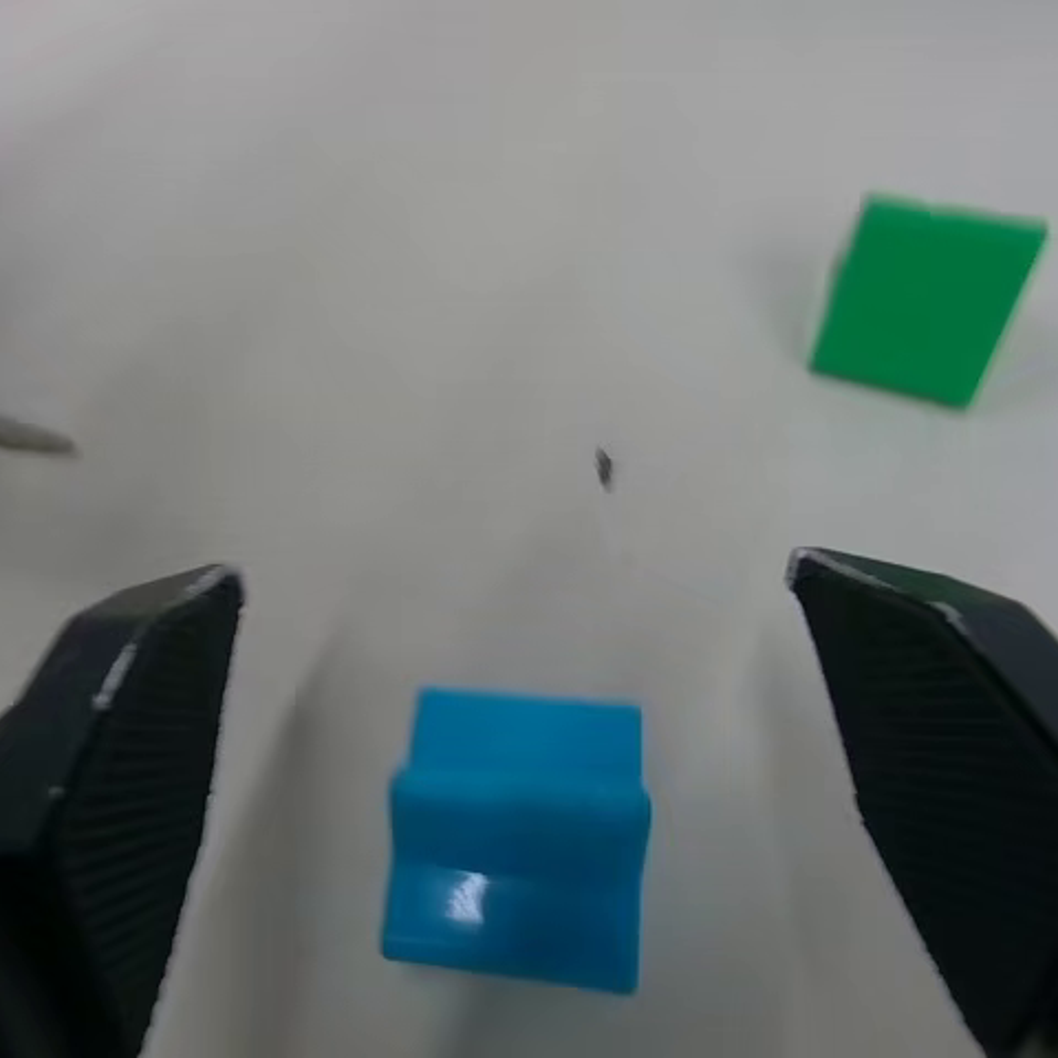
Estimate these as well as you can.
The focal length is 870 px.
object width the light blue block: 3.0 cm.
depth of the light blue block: 10.1 cm.
